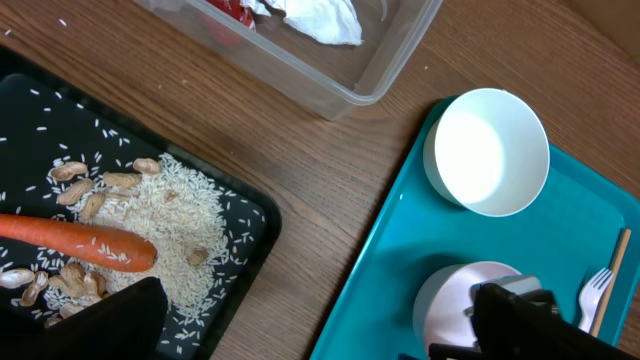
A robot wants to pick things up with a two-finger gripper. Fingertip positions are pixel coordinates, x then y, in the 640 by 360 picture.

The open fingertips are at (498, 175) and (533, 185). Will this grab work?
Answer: Yes

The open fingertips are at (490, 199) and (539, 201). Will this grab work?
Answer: No

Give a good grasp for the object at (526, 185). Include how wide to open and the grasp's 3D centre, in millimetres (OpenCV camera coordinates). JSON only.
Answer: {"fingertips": [[455, 89], [463, 119]], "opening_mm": 32, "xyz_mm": [142, -79, 333]}

